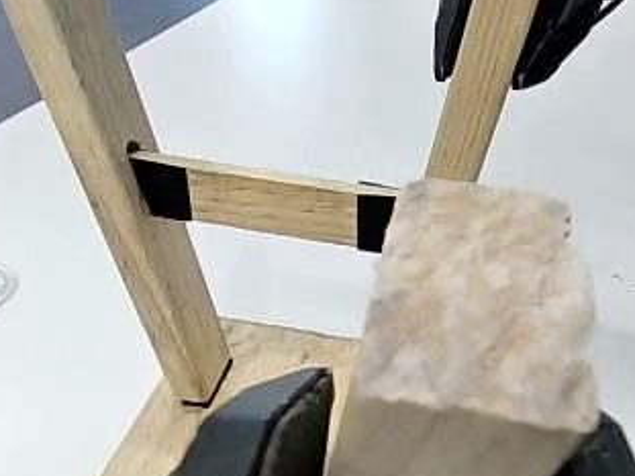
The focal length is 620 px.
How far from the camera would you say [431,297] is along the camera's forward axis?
0.07 meters

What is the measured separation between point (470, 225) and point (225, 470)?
4.1cm

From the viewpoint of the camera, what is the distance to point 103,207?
0.25 m

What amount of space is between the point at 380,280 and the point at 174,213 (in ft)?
0.61

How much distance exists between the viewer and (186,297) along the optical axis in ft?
0.94

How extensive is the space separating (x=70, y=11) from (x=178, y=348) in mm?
137

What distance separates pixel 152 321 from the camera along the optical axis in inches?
11.15

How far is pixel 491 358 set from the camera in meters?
0.06

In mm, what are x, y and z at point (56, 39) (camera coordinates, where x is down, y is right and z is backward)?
(-54, -72, -209)

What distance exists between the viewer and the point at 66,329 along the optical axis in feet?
1.35

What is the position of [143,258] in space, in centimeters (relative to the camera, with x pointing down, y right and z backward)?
(0.9, -6.6, -25.8)

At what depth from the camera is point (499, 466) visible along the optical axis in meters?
0.06

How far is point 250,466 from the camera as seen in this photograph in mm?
67

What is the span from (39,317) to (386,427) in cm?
40.3

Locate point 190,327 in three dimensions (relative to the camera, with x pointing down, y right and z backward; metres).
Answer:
(0.041, -0.056, -0.292)

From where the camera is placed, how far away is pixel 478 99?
203 mm
